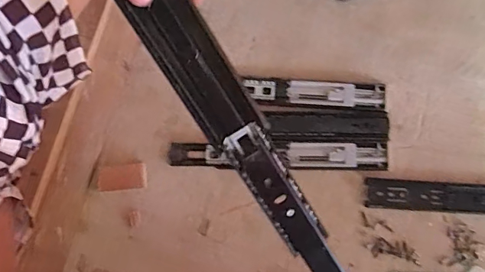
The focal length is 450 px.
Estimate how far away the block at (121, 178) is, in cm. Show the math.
Opposite edges: (97, 180), (146, 174)
Real span ≈ 7.3 cm
Apparent span = √((146 - 97)² + (180 - 174)²) = 49 px
Depth = focal length · real span / apparent span = 450 · 7.3 / 49 = 67.0 cm
